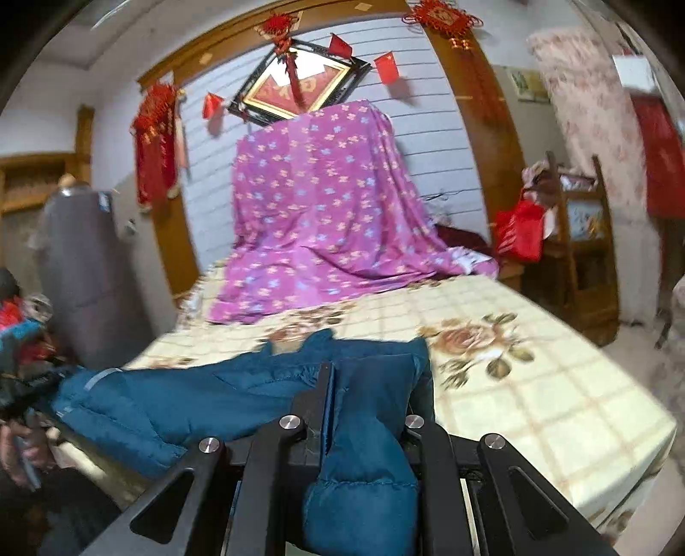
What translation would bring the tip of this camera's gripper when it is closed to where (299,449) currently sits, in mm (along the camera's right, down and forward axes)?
(-15, 9, -57)

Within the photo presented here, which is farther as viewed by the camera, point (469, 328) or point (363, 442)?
point (469, 328)

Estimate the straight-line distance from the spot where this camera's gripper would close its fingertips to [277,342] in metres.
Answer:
0.629

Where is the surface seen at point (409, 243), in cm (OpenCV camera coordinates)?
(30.0, -27.2, 116.3)

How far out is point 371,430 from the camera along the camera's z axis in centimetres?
7.7

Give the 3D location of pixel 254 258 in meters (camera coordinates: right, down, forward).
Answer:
(-0.415, -0.209, 1.173)

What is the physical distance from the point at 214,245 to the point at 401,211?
1118 millimetres

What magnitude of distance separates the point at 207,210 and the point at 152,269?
2.247 ft

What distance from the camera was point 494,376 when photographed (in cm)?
36.4

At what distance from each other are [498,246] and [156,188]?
212.7cm

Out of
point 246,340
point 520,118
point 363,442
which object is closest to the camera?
point 363,442

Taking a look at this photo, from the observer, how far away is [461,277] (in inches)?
36.47

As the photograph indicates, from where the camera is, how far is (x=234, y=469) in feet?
0.211

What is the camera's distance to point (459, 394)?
35.5cm

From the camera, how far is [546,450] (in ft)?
0.657

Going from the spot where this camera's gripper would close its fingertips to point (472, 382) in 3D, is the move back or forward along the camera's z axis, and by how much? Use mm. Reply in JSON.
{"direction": "forward", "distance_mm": 239}

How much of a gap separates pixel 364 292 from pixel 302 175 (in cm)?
66.3

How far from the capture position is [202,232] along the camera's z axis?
57.20 inches

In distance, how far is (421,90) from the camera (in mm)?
1098

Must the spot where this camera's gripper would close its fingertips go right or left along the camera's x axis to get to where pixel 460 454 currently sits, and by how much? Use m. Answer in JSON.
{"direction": "right", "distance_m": 0.035}

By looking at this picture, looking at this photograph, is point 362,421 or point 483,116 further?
point 483,116

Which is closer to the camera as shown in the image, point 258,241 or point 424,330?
point 424,330

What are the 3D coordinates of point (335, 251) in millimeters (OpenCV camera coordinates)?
(-38, -245, 1236)

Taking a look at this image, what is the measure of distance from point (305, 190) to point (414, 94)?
867 millimetres

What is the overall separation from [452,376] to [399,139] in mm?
1296

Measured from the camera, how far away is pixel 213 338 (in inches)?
34.89

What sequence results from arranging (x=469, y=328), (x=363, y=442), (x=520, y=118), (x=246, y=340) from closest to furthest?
1. (x=363, y=442)
2. (x=469, y=328)
3. (x=246, y=340)
4. (x=520, y=118)
